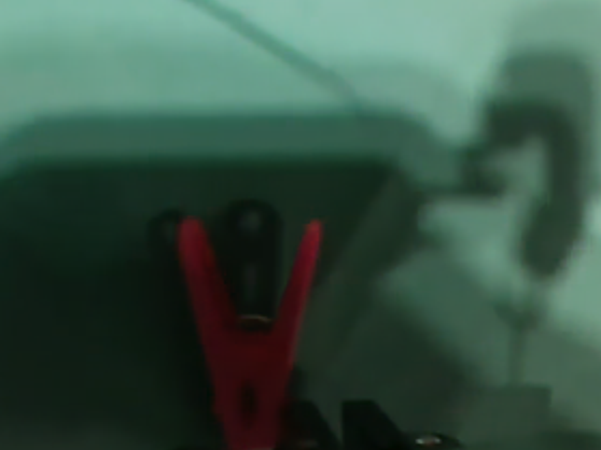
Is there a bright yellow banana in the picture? No, there isn't.
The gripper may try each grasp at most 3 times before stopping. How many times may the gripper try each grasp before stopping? It may try each grasp at most 3 times.
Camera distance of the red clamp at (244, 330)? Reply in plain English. The red clamp at (244, 330) sits about 196 mm away.
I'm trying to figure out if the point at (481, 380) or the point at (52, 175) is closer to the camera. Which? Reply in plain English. The point at (52, 175) is the nearer one.
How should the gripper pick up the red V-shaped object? Close gently around one of its two arms and lift slowly so it doesn't catch on the dark items beside it.
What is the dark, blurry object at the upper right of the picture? A dark, curved, hook-like shape
